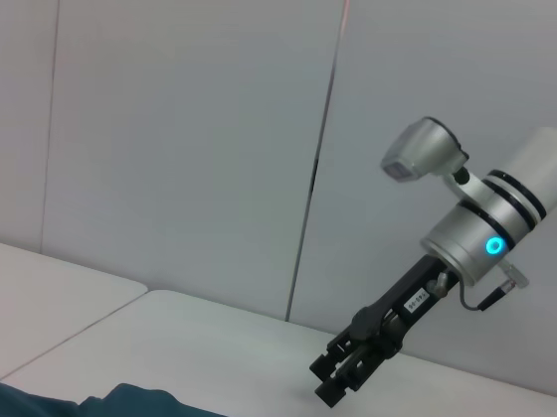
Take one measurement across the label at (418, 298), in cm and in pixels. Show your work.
Real size ≈ 2.2 cm
Endpoints: (407, 309), (426, 291)
Size in pixels = √((426 − 407)² + (309 − 291)²) = 26 px
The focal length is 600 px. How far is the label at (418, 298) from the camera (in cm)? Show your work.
Depth = focal length × real size / size in pixels = 600 × 2.2 / 26 = 50.8 cm
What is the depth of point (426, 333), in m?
0.76
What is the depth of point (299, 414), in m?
0.58
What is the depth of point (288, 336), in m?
0.77
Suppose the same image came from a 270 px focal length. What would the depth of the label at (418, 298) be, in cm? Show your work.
Depth = focal length × real size / size in pixels = 270 × 2.2 / 26 = 22.8 cm
